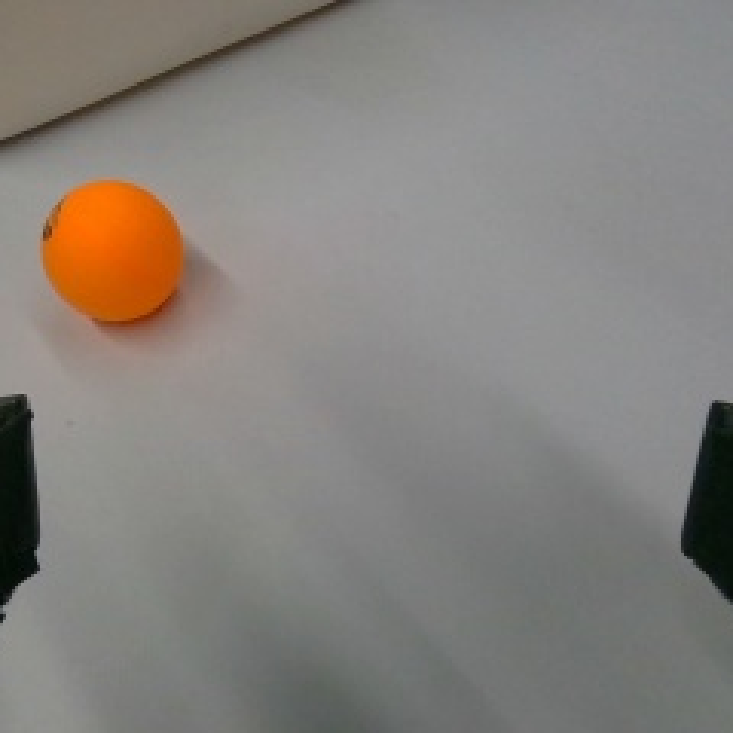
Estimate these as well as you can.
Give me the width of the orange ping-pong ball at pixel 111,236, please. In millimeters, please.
~37 mm.
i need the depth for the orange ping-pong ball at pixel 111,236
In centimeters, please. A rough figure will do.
~18 cm.
